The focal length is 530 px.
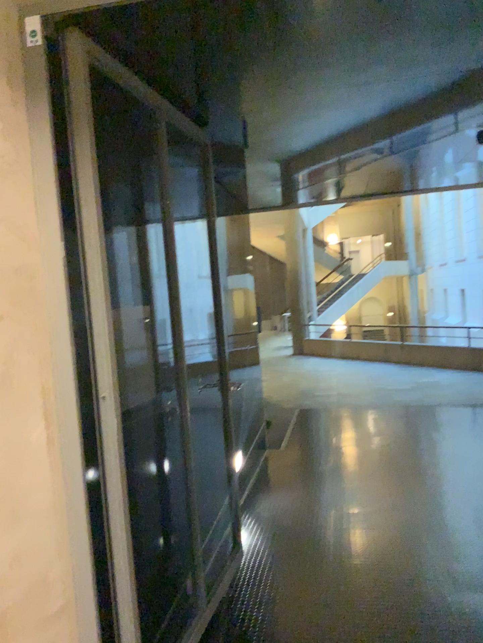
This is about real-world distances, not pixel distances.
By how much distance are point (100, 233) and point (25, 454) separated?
2.48 feet

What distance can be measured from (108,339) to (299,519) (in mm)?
2618

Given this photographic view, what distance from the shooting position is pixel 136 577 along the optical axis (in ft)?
8.18

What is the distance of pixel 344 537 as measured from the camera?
3.51 metres

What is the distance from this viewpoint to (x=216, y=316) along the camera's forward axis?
313cm

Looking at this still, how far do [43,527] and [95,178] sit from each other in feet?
3.78

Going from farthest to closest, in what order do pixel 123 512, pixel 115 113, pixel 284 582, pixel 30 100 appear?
pixel 284 582, pixel 115 113, pixel 123 512, pixel 30 100

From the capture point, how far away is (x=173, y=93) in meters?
2.41

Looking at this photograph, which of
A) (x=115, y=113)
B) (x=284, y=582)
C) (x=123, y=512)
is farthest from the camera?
(x=284, y=582)

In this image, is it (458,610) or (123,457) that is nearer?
(123,457)

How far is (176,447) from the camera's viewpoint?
2705mm

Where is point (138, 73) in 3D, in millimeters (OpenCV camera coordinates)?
(-408, -967, 2135)

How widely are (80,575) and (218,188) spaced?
2149 mm

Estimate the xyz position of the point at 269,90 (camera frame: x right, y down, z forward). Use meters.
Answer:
(0.14, -1.08, 2.56)

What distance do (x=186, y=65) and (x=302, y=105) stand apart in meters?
0.68

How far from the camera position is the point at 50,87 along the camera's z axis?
172 cm

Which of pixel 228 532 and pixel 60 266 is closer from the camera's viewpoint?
pixel 60 266

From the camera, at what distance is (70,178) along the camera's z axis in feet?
5.82

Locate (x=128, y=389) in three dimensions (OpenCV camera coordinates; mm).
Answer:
(-498, 333, 2375)

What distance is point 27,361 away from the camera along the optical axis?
1.65 meters

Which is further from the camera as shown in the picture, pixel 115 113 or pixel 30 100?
pixel 115 113

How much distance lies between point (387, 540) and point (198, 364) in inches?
64.5

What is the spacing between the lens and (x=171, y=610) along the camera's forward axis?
2.55 m
